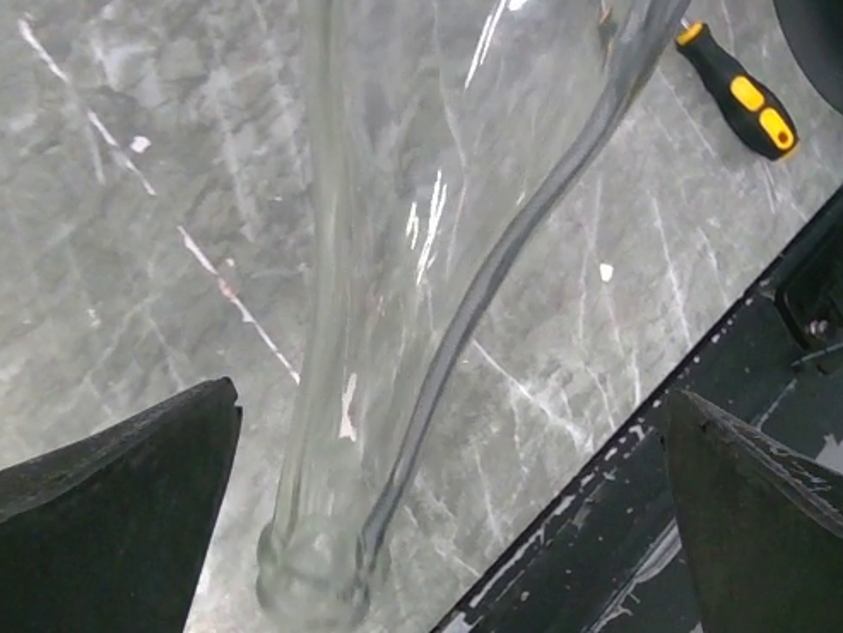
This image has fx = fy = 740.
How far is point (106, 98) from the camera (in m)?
0.305
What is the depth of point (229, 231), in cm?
32.4
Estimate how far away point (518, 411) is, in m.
0.385
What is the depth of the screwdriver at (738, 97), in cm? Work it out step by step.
True size ≈ 10.1 cm
Edge pixels: (678, 35), (791, 152)
Apparent size = √((791 - 678)² + (152 - 35)²) = 163 px
Distance from the camera = focal length · true size / apparent size = 740 · 10.1 / 163 = 45.9 cm
